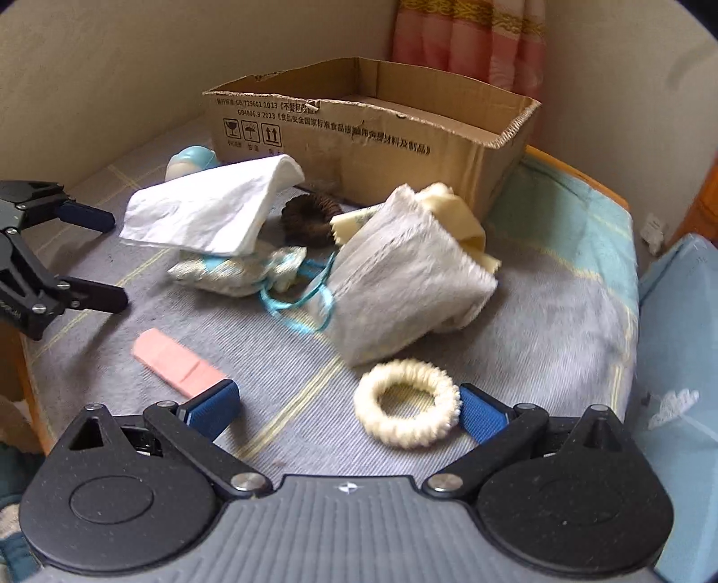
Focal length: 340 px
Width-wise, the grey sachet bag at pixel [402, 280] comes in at 7.5 cm.
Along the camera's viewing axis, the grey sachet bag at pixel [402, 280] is 14.3 cm out.
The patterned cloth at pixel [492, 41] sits 50.2 cm from the camera.
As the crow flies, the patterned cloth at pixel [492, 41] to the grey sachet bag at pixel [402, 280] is 73.4 cm.
